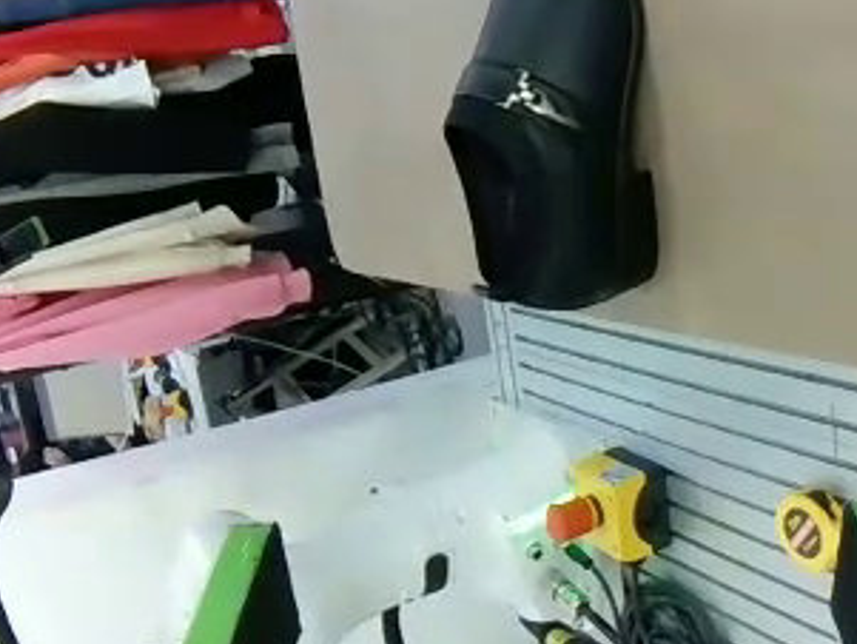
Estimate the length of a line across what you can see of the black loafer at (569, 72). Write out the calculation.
True size: about 9.9 cm
Edge pixels: (462, 80), (638, 68)
Size in pixels = sqrt((638 - 462)^2 + (80 - 68)^2) = 176 px
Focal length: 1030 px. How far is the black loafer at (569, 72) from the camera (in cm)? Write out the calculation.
Depth = focal length * true size / size in pixels = 1030 * 9.9 / 176 = 57.9 cm
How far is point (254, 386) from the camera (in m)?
3.634
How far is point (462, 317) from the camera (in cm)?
323.0
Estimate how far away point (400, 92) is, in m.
0.880
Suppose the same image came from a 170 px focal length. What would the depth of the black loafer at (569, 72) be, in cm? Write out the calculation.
Depth = focal length * true size / size in pixels = 170 * 9.9 / 176 = 9.6 cm
